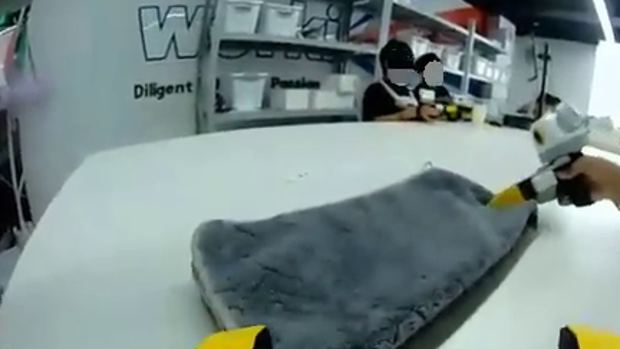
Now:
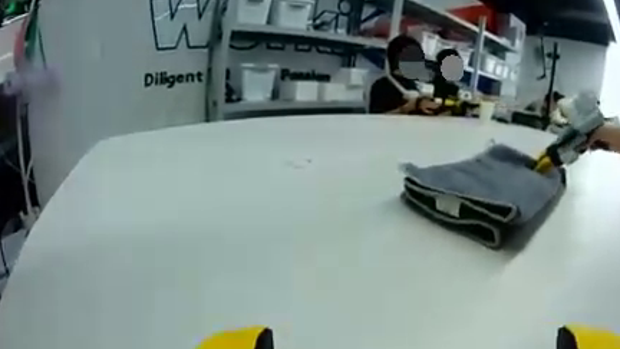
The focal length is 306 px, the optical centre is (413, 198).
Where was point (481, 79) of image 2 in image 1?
[472, 82]
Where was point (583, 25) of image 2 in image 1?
[573, 24]
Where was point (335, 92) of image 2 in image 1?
[325, 100]
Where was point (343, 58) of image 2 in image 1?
[333, 64]
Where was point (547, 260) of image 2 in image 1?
[546, 279]
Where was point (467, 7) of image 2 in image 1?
[456, 10]
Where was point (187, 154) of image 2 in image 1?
[175, 172]
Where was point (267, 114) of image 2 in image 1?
[259, 124]
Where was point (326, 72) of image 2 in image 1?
[316, 79]
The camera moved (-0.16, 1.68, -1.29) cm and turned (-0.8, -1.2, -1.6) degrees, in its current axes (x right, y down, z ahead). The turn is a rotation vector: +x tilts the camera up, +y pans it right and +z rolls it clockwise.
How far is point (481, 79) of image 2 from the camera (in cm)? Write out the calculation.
Same point in image 1: (472, 82)
Lens distortion: too large to triangulate
Depth by eye: about 427.1 cm
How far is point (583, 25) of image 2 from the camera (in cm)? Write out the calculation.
Same point in image 1: (573, 24)
Lens distortion: too large to triangulate
Depth by eye: about 443.6 cm
